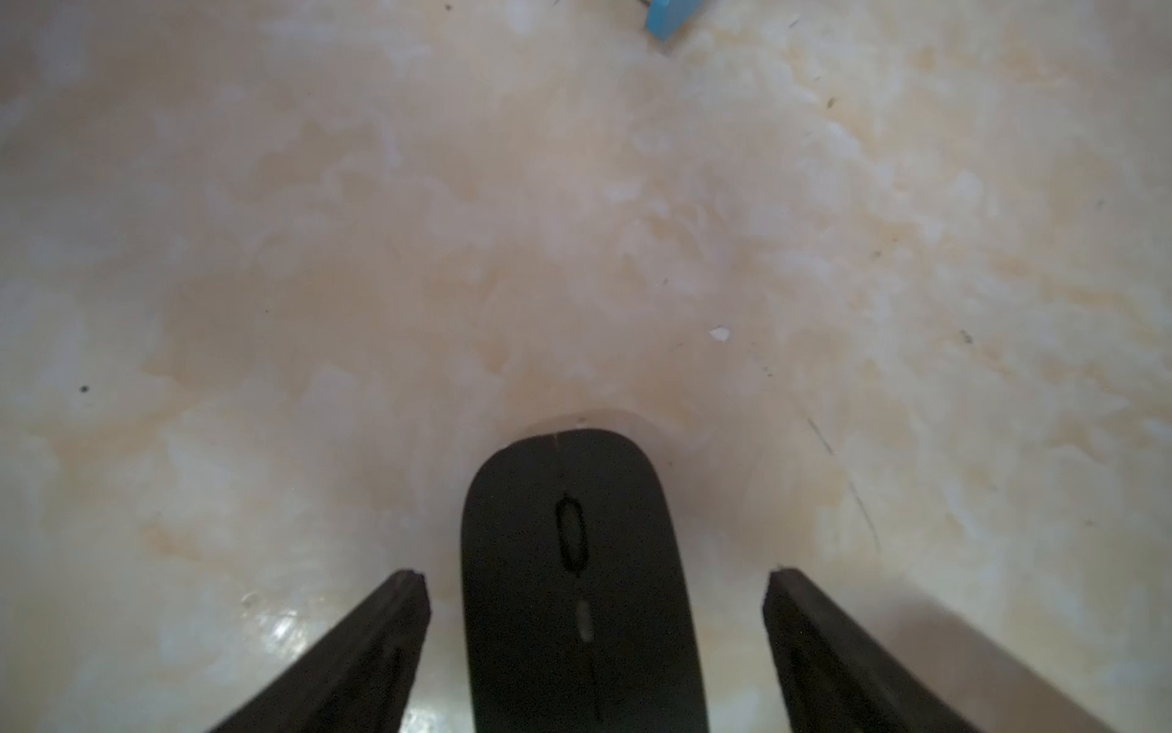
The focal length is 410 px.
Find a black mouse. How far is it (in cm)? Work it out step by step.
Location: (583, 658)
Edge pixels: (463, 597), (683, 576)
Size in pixels = √((683 − 463)² + (597 − 576)²) = 221 px
Actual size ≈ 5.7 cm
Distance = focal length × actual size / size in pixels = 410 × 5.7 / 221 = 10.6 cm
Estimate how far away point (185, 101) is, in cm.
12.5
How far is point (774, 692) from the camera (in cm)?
12.6
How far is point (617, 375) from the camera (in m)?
0.134
